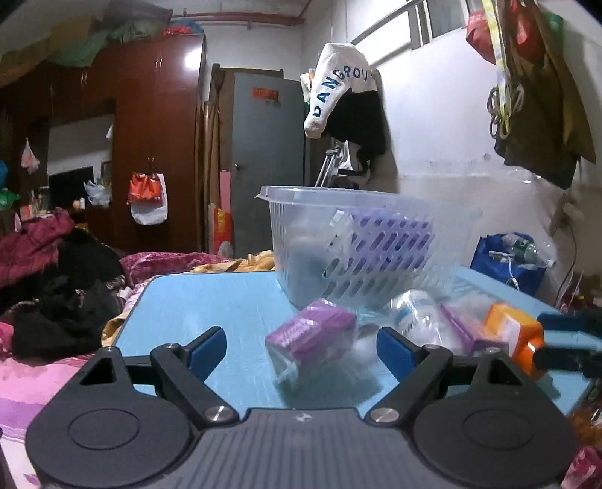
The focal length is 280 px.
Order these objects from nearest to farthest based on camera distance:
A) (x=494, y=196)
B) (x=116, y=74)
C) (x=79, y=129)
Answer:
(x=494, y=196) → (x=116, y=74) → (x=79, y=129)

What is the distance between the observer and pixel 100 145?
7.099 feet

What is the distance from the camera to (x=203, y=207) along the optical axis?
2.48m

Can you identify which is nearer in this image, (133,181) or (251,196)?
(133,181)

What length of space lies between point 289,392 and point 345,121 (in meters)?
1.40

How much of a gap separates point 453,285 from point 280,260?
11.26 inches

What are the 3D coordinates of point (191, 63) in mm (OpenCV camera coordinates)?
(-976, -1797, 1848)

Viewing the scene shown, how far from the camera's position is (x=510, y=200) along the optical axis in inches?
29.24

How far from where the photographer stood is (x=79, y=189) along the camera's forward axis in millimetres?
2020

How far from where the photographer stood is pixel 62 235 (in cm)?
90.9

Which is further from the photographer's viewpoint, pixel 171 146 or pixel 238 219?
pixel 238 219

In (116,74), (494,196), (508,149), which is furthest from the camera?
(116,74)

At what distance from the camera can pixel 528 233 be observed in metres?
0.69

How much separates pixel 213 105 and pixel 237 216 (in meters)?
1.21

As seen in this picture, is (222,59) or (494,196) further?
(222,59)

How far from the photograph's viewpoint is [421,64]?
3.309 feet

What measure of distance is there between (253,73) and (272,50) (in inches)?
15.36

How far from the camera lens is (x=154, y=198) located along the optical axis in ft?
6.79

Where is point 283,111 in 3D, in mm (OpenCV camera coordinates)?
(-190, -1572, 2522)

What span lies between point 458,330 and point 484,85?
1.06m

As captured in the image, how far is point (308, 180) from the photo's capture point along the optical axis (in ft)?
9.33

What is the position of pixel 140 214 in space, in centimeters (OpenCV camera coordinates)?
(-136.9, -44.9, 208.2)

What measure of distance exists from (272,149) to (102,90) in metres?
1.83
